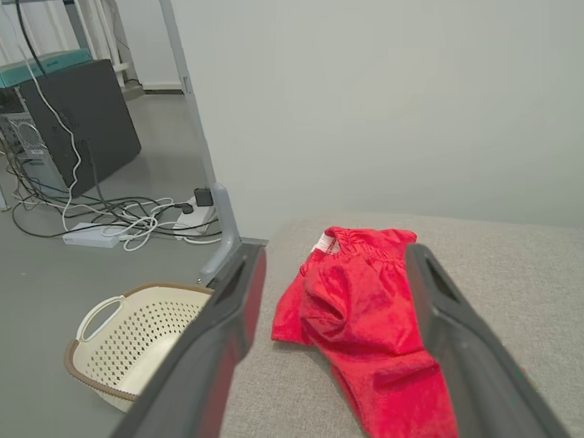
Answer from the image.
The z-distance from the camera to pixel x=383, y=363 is 10in.
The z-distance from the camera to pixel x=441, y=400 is 10in.
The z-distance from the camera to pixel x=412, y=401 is 10in.
